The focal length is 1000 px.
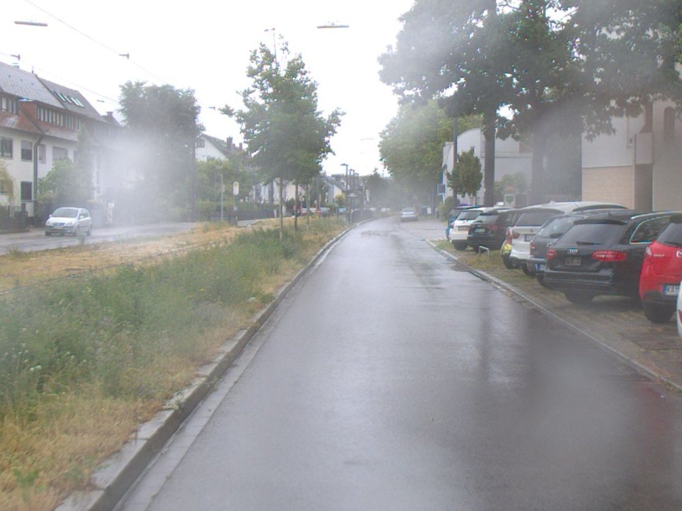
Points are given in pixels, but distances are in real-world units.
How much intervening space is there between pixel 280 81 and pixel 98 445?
24394mm

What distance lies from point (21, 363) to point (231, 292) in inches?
237

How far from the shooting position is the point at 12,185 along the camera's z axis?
58.5 meters

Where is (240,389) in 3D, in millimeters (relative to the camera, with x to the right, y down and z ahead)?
(-850, 1076, 8534)

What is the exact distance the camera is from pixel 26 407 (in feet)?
24.4

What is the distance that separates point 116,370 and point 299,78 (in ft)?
77.5

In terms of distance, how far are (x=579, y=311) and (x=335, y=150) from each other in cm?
2181

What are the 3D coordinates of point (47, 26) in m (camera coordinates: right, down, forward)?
(-11.87, -8.86, 40.51)

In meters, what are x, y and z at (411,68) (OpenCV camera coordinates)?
(1.89, -4.79, 26.45)

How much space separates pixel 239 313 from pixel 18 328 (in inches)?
195

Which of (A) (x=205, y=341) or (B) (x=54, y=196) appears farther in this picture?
(B) (x=54, y=196)

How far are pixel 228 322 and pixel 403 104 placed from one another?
684 inches

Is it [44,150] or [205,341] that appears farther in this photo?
[44,150]

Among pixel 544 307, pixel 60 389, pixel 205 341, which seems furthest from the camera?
pixel 544 307

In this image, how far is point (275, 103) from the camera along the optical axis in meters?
29.9

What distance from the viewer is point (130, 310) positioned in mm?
10230

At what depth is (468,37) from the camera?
26020 mm

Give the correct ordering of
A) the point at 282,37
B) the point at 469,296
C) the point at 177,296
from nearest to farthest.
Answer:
the point at 177,296, the point at 469,296, the point at 282,37

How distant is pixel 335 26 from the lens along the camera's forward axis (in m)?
40.3

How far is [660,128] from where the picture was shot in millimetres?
43607

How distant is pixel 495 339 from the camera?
11923mm

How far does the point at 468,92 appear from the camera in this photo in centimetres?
2930

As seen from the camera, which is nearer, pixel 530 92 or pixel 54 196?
pixel 530 92
